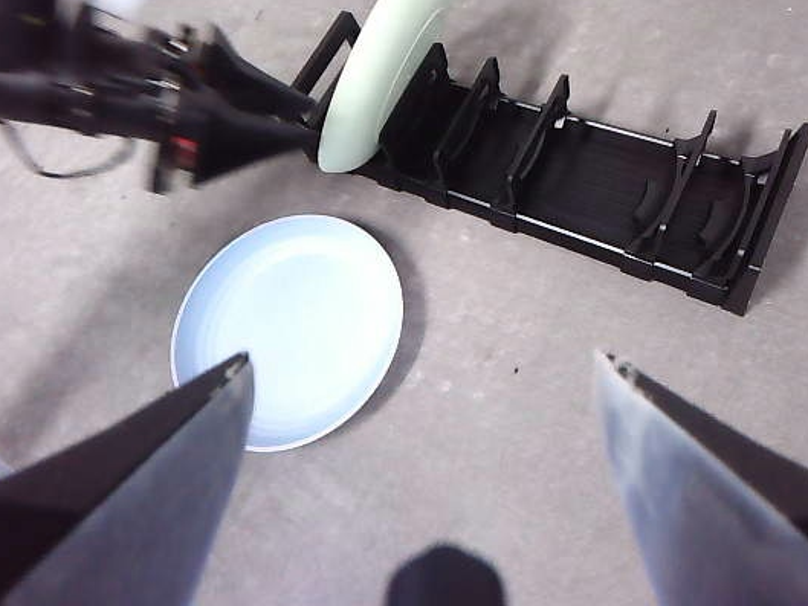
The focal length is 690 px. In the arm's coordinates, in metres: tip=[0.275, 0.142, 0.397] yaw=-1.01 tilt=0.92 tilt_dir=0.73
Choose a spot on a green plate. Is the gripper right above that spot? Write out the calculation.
Green plate: pixel (387, 48)
Where the gripper would land: (555, 565)
Error right in the picture ≈ -0.077 m
Error up in the picture ≈ 0.299 m
Picture right, in the arm's axes = (cos(yaw), sin(yaw)) = (cos(-1.01), sin(-1.01)) = (0.532, -0.847)
Picture up, in the arm's axes = (-sin(yaw), cos(yaw)) = (0.847, 0.532)
Move = error right × picture right + error up × picture up = -0.077 × (0.532, -0.847) + 0.299 × (0.847, 0.532) = (0.212, 0.224) m
New position = tip + move = (0.275, 0.142) + (0.212, 0.224) = (0.487, 0.366) m
Distance to move = √(0.212² + 0.224²) = 0.308 m
Lined up (within 0.02 m)? 0.308 ≥ 0.02, so no
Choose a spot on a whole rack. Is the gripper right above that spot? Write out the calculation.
Whole rack: pixel (593, 200)
Where the gripper would land: (555, 565)
Error right in the picture ≈ 0.053 m
Error up in the picture ≈ 0.265 m
Picture right, in the arm's axes = (cos(yaw), sin(yaw)) = (cos(-1.01), sin(-1.01)) = (0.532, -0.847)
Picture up, in the arm's axes = (-sin(yaw), cos(yaw)) = (0.847, 0.532)
Move = error right × picture right + error up × picture up = 0.053 × (0.532, -0.847) + 0.265 × (0.847, 0.532) = (0.253, 0.096) m
New position = tip + move = (0.275, 0.142) + (0.253, 0.096) = (0.528, 0.238) m
Distance to move = √(0.253² + 0.096²) = 0.271 m
Lined up (within 0.02 m)? 0.271 ≥ 0.02, so no
